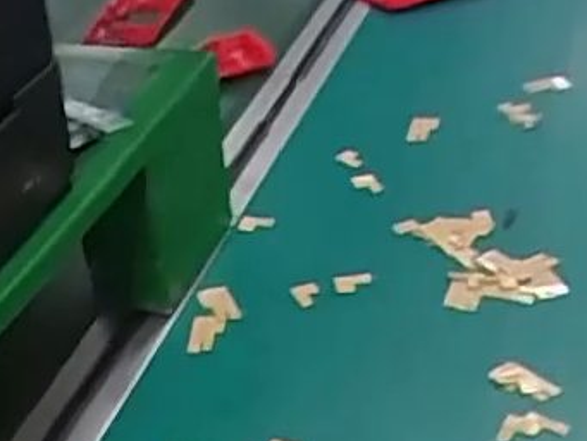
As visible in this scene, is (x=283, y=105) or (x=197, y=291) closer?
(x=197, y=291)

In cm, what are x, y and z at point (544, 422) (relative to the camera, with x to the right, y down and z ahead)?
(10.3, 8.4, 48.3)

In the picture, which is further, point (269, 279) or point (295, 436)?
point (269, 279)

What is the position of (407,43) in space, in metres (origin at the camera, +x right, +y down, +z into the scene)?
(0.081, -0.128, 0.813)

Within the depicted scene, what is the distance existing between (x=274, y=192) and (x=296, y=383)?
158 mm

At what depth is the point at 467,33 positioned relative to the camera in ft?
2.75

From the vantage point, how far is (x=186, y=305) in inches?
21.96

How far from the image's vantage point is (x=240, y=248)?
1.960 ft

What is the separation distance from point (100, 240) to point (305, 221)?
14.2cm

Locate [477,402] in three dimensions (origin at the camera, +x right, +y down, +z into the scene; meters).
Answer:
(0.079, 0.079, 0.499)

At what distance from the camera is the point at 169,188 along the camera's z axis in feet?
1.76

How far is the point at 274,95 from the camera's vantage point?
74.5cm

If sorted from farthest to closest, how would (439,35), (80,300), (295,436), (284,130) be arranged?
1. (439,35)
2. (284,130)
3. (80,300)
4. (295,436)

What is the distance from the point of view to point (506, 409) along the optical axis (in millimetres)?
491

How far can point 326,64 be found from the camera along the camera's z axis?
77.4 cm

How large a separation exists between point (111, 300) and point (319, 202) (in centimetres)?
15.0

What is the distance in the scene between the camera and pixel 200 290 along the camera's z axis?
57.6 cm

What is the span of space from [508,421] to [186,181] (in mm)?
186

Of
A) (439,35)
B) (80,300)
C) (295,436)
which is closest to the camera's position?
(295,436)

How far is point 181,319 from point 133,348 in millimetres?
32

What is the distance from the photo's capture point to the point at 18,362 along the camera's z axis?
52.5cm

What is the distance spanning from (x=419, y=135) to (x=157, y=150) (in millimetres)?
235

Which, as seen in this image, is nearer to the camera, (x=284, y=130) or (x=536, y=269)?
(x=536, y=269)
